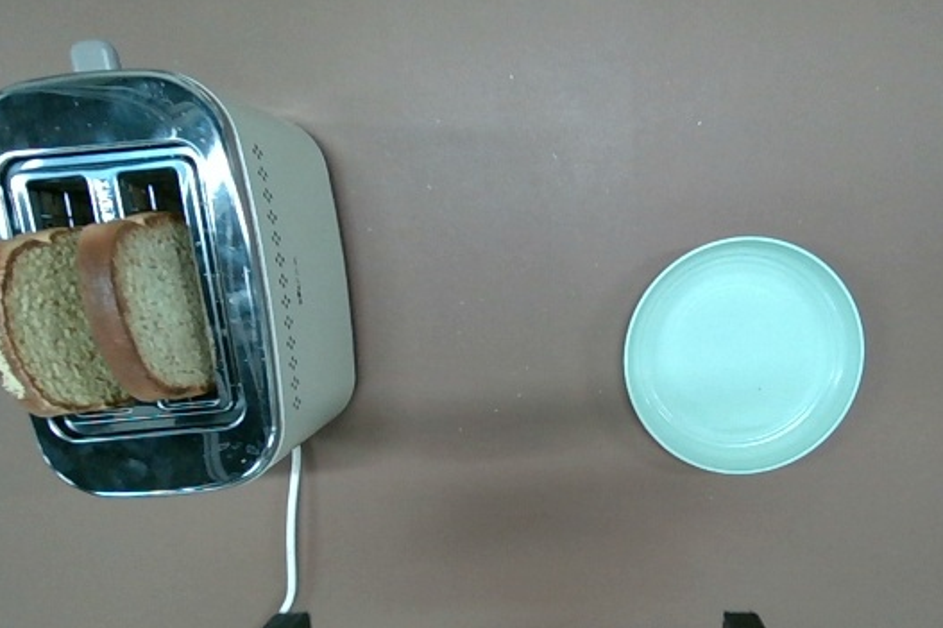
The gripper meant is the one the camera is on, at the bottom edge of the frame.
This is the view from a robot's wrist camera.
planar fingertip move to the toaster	251 mm left and 166 mm up
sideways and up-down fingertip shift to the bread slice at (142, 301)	219 mm left and 77 mm up
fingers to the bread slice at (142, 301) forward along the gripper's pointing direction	217 mm
